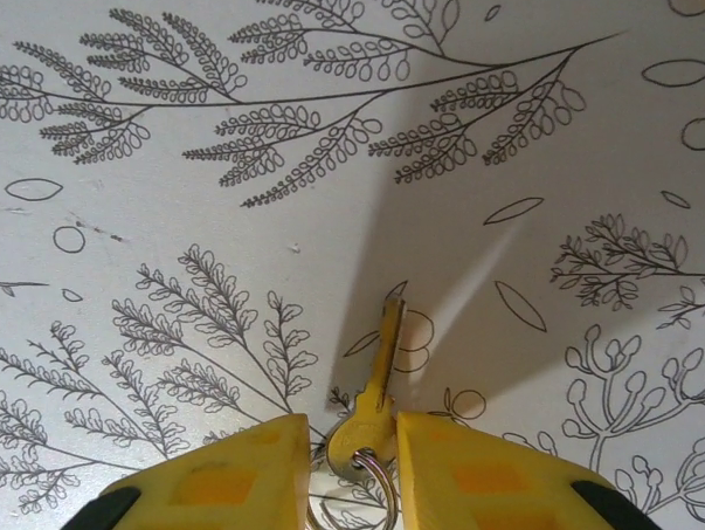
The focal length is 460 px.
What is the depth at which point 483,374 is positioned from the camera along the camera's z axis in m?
0.09

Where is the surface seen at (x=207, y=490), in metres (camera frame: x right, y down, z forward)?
(-0.023, 0.036, 0.073)

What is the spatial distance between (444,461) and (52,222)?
0.09m

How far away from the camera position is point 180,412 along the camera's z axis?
0.320ft

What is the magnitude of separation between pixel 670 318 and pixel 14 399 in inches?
5.39

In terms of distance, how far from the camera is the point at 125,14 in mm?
77

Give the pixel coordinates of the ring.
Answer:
(347, 515)

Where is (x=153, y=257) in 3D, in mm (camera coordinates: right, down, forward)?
(-39, -1, 89)

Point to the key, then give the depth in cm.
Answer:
(380, 362), 9.1 cm

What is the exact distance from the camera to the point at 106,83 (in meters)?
0.08

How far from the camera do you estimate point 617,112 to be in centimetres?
7.7

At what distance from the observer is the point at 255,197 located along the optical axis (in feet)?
0.28

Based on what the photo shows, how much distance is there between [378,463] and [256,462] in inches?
1.30

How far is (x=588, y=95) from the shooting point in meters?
0.08

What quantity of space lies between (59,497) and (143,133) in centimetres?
8.7

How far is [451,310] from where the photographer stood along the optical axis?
88mm
